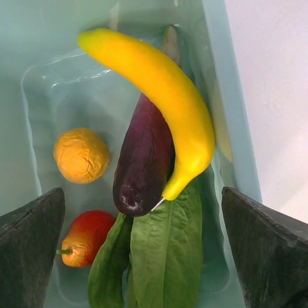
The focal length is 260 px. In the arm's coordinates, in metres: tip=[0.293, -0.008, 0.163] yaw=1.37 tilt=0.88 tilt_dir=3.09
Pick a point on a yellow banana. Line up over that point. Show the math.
Yellow banana: pixel (159, 87)
Going straight down, the gripper lands at: (157, 185)
Error right in the picture ~ 0.003 m
Error up in the picture ~ 0.075 m
Picture right, in the arm's axes = (cos(yaw), sin(yaw)) = (cos(1.37), sin(1.37)) = (0.199, 0.980)
Picture up, in the arm's axes = (-sin(yaw), cos(yaw)) = (-0.980, 0.199)
Move = error right * picture right + error up * picture up = 0.003 * (0.199, 0.980) + 0.075 * (-0.980, 0.199) = (-0.073, 0.018) m
Goal = tip + move = (0.293, -0.008) + (-0.073, 0.018) = (0.220, 0.010) m
Length of the move = sqrt((-0.073)**2 + 0.018**2) = 0.075 m
Lined up before the move (within 0.02 m)? 0.075 >= 0.02, so no
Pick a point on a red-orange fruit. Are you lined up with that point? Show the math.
Red-orange fruit: pixel (88, 237)
Going straight down, the gripper lands at: (157, 185)
Error right in the picture ~ -0.074 m
Error up in the picture ~ -0.057 m
Picture right, in the arm's axes = (cos(yaw), sin(yaw)) = (cos(1.37), sin(1.37)) = (0.199, 0.980)
Picture up, in the arm's axes = (-sin(yaw), cos(yaw)) = (-0.980, 0.199)
Move = error right * picture right + error up * picture up = -0.074 * (0.199, 0.980) + (-0.057) * (-0.980, 0.199) = (0.041, -0.084) m
Goal = tip + move = (0.293, -0.008) + (0.041, -0.084) = (0.334, -0.092) m
Length of the move = sqrt(0.041**2 + (-0.084)**2) = 0.093 m
Lined up (within 0.02 m)? 0.093 >= 0.02, so no
